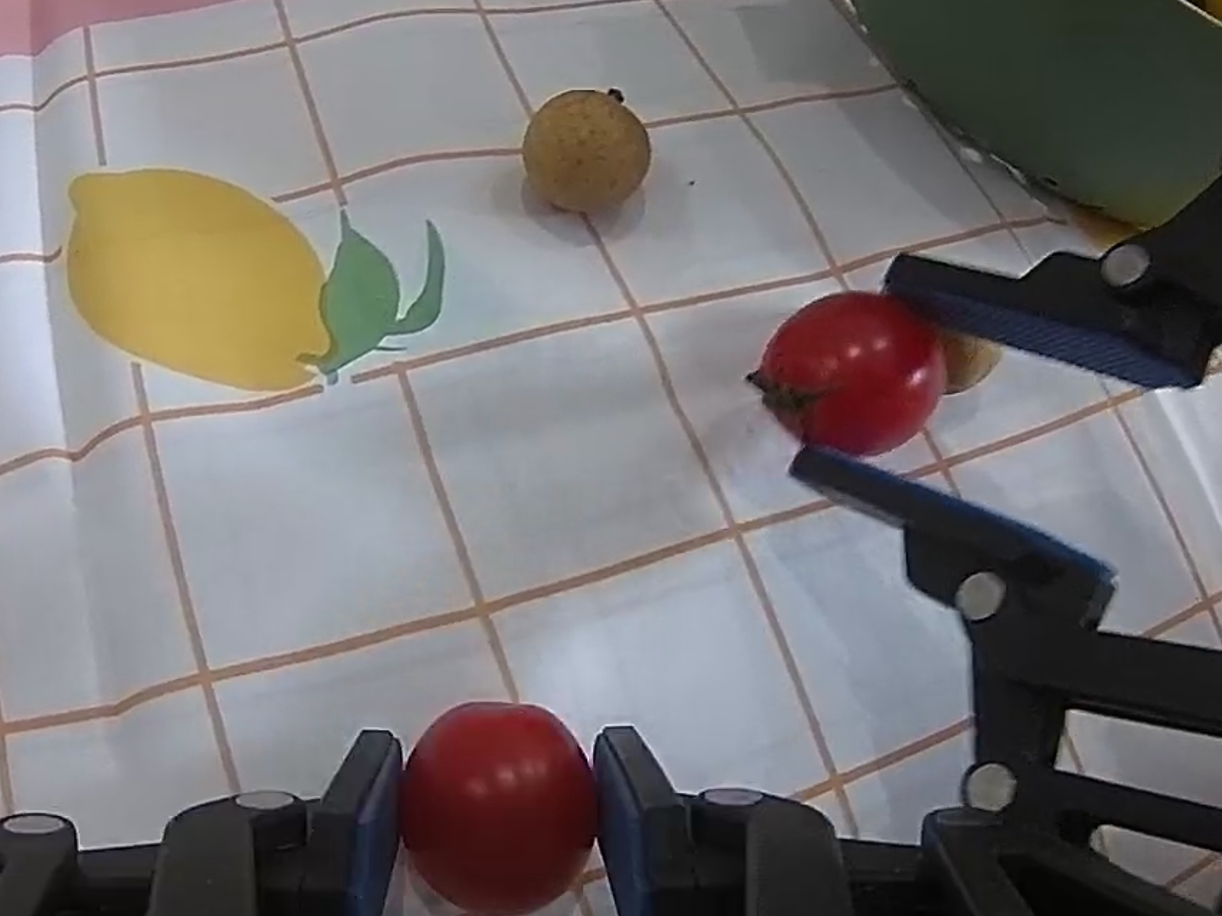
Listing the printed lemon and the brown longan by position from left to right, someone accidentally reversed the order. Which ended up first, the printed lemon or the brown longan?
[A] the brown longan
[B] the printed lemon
[A] the brown longan

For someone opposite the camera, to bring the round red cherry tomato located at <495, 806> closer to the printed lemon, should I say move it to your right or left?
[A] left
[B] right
[B] right

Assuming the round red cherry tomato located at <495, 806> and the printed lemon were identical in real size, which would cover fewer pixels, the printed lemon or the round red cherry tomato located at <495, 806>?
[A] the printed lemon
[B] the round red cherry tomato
[A] the printed lemon

